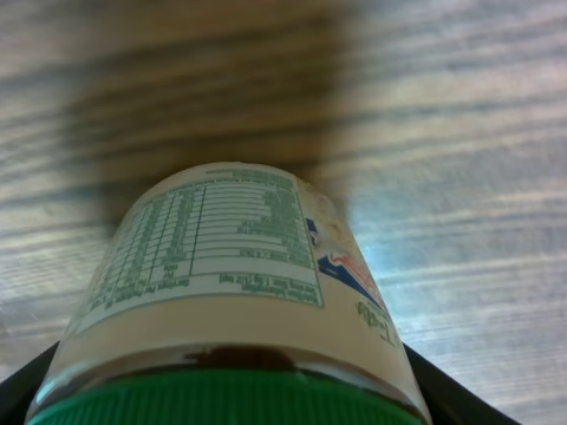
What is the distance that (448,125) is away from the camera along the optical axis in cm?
9.8

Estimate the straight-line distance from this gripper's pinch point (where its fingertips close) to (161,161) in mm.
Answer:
52

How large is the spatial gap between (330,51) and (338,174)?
0.031 m

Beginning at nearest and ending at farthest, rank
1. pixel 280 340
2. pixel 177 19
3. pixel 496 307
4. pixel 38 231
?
pixel 280 340, pixel 177 19, pixel 38 231, pixel 496 307

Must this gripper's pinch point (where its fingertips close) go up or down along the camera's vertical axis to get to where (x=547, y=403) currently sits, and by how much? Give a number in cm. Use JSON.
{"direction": "down", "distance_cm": 4.1}

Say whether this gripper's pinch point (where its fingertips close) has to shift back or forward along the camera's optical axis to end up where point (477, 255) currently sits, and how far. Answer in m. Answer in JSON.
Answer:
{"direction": "forward", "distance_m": 0.026}

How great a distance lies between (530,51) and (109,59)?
3.71 inches

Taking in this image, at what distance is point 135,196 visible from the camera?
0.331 ft

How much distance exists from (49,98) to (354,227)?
3.40 inches

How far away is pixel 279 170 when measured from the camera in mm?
99

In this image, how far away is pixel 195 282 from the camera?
6.5cm

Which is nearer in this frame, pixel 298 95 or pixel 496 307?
pixel 298 95

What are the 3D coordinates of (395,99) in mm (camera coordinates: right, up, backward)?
(26, 27, -93)

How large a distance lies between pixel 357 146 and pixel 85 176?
7.1cm

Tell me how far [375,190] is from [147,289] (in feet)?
0.216

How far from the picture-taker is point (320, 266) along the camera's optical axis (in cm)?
7.5

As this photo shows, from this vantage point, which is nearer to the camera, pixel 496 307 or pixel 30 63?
pixel 30 63

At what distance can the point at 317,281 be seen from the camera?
7.1 cm

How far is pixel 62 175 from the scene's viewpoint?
0.096m

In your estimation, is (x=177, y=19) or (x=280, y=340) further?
(x=177, y=19)

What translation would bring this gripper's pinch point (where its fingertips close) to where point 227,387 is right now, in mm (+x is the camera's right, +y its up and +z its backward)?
(3, 11, 43)

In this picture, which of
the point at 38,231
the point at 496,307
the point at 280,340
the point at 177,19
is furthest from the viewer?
the point at 496,307

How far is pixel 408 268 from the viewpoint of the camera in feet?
0.397

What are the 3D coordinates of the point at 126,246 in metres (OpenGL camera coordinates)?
(-0.034, -0.007, -0.080)

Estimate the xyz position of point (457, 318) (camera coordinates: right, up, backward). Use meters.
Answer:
(0.057, -0.035, -0.133)

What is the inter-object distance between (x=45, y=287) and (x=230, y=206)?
7.7 cm

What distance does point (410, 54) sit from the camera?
0.290 ft
